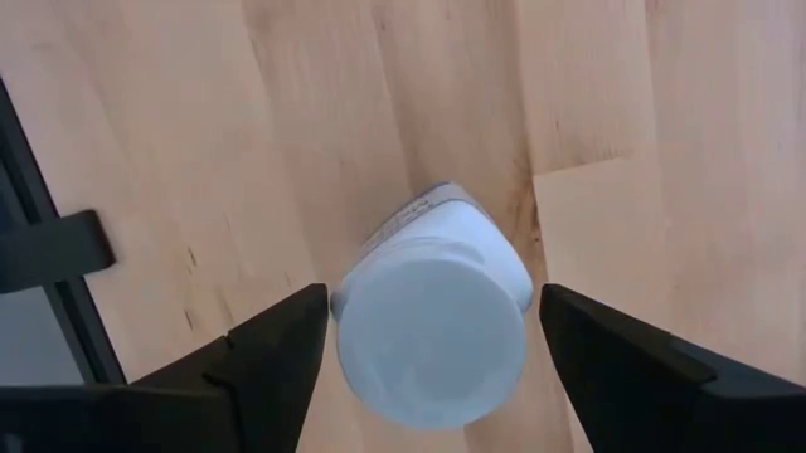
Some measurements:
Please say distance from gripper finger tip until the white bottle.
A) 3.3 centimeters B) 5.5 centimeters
A
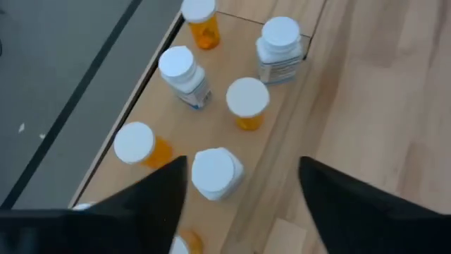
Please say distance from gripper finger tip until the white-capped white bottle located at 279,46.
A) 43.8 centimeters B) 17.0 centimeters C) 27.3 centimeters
B
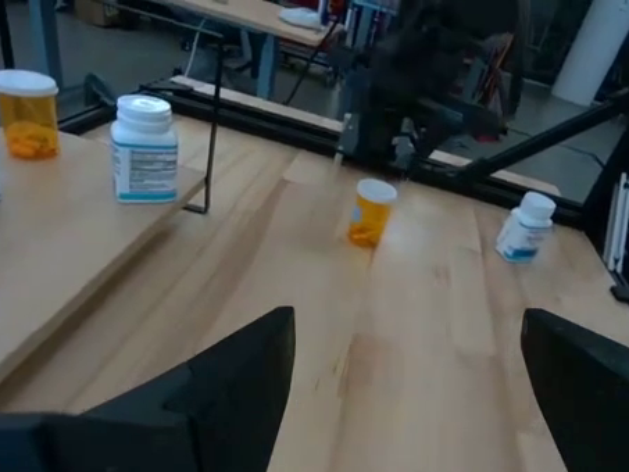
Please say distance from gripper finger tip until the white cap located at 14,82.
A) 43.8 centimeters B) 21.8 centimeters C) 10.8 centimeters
A
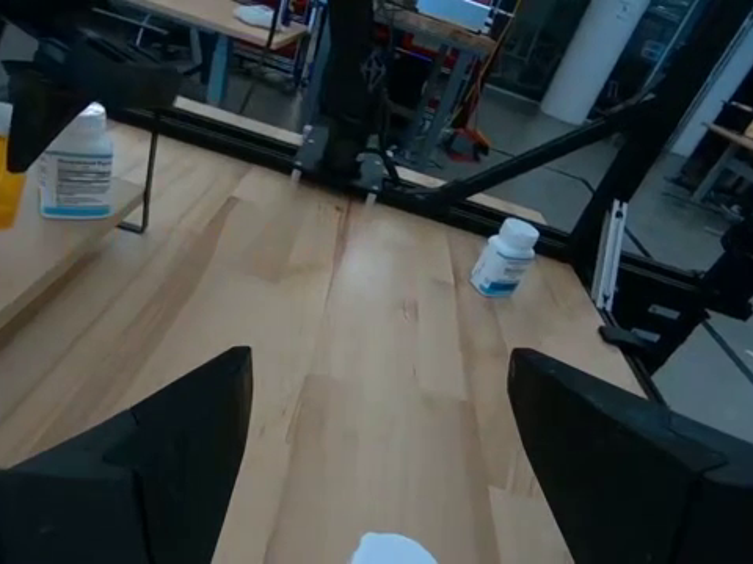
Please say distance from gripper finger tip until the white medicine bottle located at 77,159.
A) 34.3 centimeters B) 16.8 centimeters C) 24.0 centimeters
A
